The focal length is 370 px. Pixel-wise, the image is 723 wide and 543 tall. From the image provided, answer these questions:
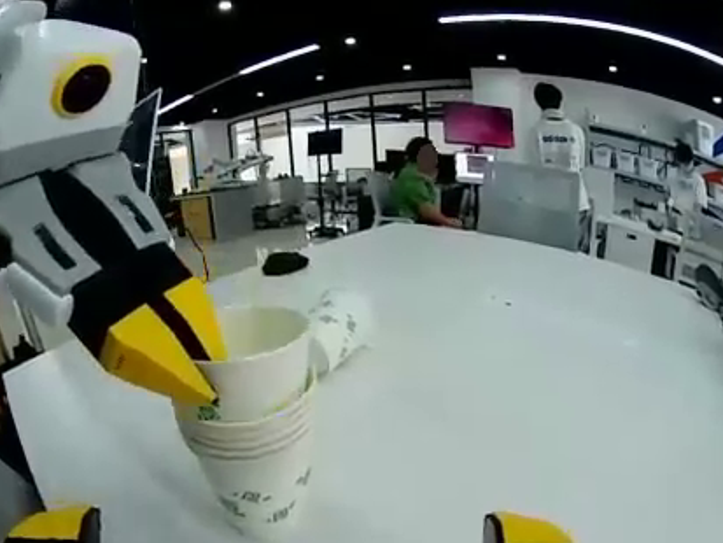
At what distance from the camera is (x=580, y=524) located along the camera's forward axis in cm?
17.7

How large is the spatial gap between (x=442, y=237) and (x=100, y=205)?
1.00m

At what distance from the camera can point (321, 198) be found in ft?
16.30

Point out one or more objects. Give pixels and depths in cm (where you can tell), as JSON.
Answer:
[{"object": "white table", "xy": [569, 414], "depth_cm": 29.7}, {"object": "top cup", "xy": [261, 352]}]

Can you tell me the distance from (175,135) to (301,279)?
550.0cm

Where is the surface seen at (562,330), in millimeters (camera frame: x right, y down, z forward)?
(297, 70, 478)

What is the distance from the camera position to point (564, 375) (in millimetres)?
362

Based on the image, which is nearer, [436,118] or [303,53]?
[303,53]

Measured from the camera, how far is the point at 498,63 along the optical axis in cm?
429.1

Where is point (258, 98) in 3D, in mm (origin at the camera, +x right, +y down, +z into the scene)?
(-1515, -2881, 5412)

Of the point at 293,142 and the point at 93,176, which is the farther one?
the point at 293,142

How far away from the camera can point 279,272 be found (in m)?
0.70

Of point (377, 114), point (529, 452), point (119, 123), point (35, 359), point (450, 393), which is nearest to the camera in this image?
point (119, 123)

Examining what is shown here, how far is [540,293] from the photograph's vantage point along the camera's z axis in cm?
62.6

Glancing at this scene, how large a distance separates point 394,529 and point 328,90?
6.06m

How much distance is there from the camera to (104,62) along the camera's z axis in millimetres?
101

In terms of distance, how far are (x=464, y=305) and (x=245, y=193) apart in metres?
4.76

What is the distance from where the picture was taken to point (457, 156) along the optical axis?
298.9 centimetres
